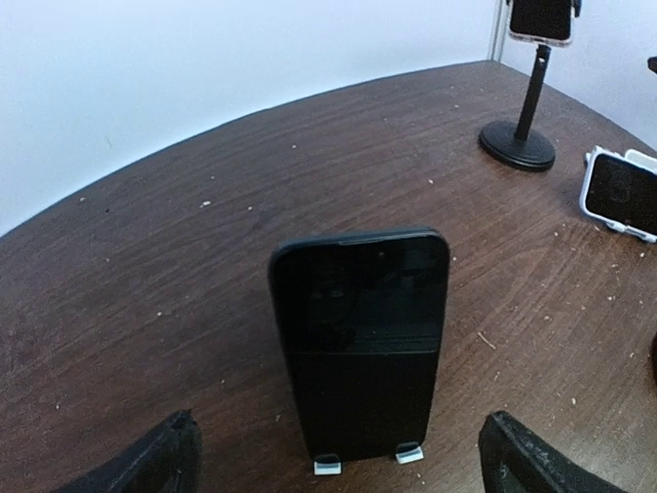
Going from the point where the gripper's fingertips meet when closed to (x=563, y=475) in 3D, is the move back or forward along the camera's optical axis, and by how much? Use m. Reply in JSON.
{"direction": "back", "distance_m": 0.039}

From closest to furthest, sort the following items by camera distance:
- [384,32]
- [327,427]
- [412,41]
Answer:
[327,427] → [384,32] → [412,41]

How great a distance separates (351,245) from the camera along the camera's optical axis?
4.97 inches

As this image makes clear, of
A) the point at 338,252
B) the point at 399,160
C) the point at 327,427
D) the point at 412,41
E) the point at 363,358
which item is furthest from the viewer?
the point at 412,41

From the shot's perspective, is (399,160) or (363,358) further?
(399,160)

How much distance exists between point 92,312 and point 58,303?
60mm

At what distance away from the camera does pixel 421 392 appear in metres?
0.166

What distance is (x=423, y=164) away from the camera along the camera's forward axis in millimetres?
394

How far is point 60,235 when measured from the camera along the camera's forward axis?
0.346 meters

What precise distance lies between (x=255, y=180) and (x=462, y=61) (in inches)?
24.67

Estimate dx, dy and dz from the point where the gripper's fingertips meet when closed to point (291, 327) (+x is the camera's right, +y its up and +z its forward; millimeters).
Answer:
(-20, 24, 46)

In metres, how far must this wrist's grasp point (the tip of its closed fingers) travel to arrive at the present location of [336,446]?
0.105

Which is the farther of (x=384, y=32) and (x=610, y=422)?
(x=384, y=32)

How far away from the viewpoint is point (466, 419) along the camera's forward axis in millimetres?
209

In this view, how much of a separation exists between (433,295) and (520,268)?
7.88 inches

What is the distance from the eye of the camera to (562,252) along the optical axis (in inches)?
11.80

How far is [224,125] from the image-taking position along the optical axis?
1.583 ft

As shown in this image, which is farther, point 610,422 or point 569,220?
point 569,220

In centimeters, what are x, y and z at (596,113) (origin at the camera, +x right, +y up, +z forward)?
(53.4, 29.5, 53.1)

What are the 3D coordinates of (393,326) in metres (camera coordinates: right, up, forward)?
(0.024, -0.029, 0.143)

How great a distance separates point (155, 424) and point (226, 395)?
0.200ft

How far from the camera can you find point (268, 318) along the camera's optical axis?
26.8cm

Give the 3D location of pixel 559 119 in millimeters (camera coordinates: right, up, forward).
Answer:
(396, 244, 495)

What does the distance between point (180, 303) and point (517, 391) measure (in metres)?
0.283

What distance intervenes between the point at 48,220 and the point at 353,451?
48.7 centimetres

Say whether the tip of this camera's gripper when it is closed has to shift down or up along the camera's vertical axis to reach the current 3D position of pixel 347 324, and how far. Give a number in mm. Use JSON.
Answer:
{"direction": "up", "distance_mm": 25}

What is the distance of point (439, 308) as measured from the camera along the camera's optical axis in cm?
14.1
